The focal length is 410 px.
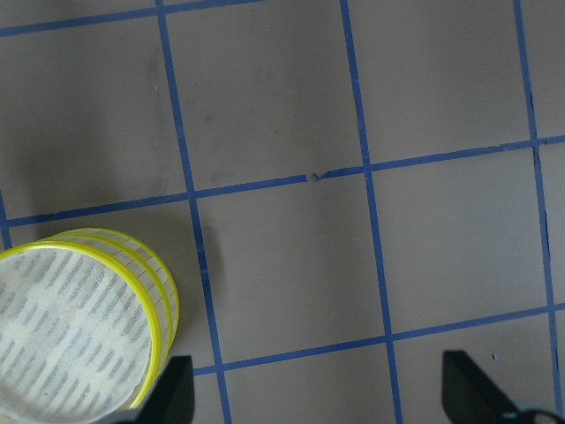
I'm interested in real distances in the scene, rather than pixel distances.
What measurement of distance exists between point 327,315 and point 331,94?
0.988 feet

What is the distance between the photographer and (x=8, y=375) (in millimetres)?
456

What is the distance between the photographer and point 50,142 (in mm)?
522

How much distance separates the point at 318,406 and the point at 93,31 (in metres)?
0.58

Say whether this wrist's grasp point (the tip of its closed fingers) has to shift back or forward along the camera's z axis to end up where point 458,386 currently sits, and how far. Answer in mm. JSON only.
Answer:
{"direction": "back", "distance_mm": 27}

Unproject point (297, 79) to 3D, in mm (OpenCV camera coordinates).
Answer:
(12, -171, 537)

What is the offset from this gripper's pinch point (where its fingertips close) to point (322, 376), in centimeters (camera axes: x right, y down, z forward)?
(3.8, 17.5, 41.2)

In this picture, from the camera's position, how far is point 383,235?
0.56 metres

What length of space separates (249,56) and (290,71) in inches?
2.20

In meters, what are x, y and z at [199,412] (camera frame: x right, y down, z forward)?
(-0.123, 0.280, 0.563)

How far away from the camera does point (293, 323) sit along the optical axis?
22.14 inches

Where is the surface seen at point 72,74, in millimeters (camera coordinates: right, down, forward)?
(-273, -171, 517)

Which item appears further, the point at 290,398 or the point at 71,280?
the point at 290,398

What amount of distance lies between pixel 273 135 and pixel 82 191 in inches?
10.18

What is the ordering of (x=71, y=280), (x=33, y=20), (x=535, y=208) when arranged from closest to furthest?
(x=71, y=280)
(x=33, y=20)
(x=535, y=208)

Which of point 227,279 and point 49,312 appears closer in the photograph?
point 49,312

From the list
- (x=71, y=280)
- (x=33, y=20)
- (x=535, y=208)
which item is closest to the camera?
(x=71, y=280)

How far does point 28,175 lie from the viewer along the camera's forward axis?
524 mm

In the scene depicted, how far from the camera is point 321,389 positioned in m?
0.57

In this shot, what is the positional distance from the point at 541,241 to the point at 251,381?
0.45m

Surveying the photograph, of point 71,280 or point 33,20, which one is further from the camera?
point 33,20

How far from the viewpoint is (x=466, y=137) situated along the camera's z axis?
0.56 metres

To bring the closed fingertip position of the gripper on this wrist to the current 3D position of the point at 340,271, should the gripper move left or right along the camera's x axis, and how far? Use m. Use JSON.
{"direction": "right", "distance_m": 0.061}

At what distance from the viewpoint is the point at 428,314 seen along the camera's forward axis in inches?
22.57

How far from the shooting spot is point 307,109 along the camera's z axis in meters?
0.54

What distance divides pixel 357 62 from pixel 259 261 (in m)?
0.29

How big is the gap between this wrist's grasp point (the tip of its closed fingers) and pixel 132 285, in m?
0.31
